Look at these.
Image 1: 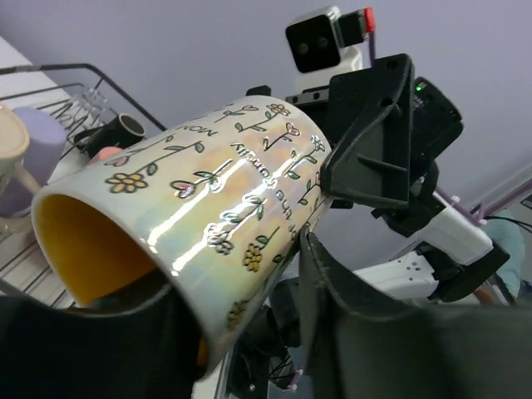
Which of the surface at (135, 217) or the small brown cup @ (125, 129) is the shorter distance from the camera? surface at (135, 217)
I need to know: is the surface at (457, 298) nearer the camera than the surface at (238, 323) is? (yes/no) no
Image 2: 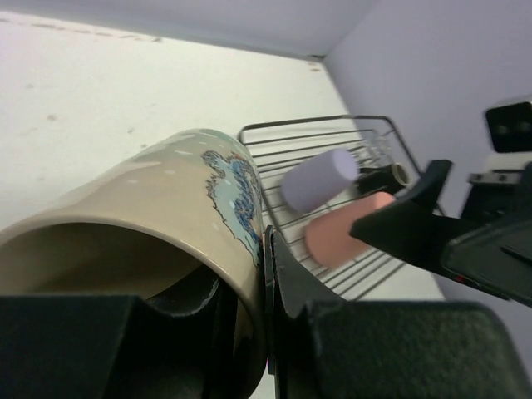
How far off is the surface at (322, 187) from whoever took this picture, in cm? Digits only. 47
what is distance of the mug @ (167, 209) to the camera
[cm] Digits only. 9
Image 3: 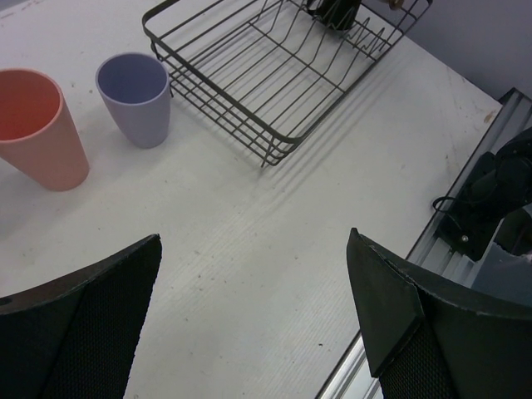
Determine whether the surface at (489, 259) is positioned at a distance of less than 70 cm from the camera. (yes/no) yes
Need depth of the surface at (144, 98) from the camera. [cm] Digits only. 42
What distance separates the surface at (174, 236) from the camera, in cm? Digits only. 40
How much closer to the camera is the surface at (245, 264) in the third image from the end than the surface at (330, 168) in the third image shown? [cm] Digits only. 37
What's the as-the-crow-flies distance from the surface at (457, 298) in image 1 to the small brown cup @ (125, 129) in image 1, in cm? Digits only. 58
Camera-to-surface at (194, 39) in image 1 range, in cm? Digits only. 63
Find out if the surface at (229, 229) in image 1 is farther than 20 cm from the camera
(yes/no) no
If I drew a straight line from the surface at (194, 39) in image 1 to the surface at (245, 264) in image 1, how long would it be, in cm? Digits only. 64
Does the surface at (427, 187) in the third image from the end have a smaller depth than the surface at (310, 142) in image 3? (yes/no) yes
